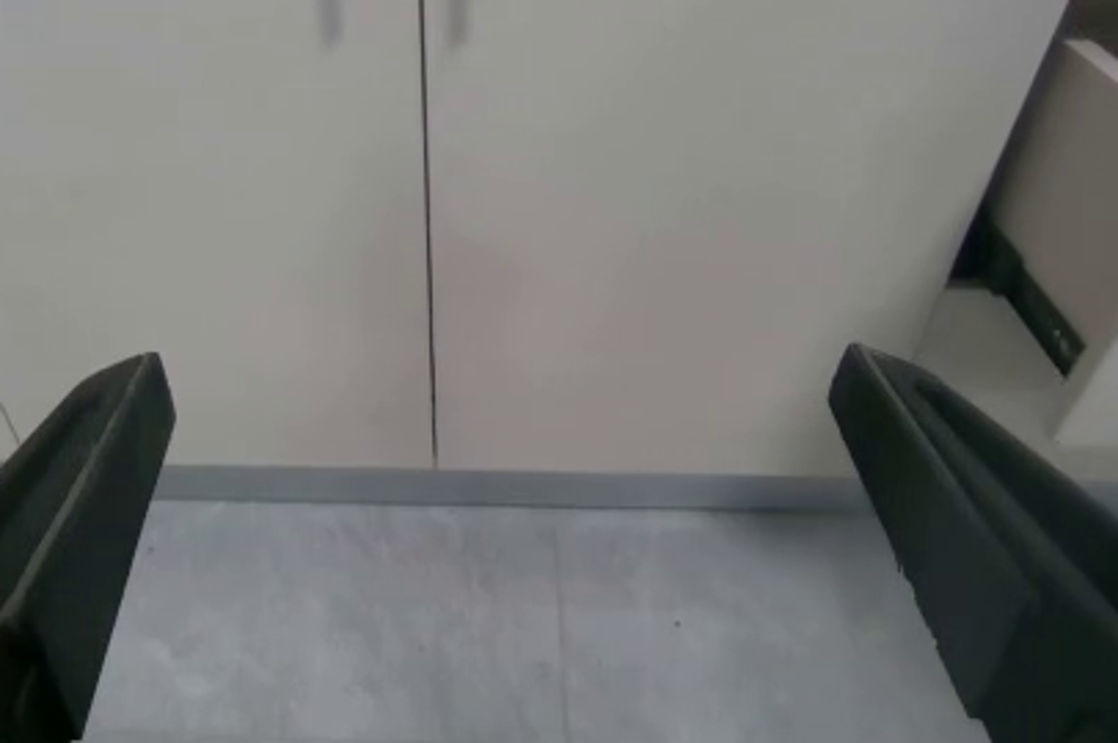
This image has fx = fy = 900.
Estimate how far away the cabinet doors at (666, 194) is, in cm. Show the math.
Actual size ≈ 41.2 cm
Endpoints: (430, 194), (978, 194)
Size in pixels = 978 − 430 = 548 px
Distance from the camera = focal length × actual size ÷ size in pixels = 900 × 41.2 ÷ 548 = 67.7 cm
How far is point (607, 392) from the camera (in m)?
0.826
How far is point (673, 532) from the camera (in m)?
0.977
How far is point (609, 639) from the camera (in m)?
0.890
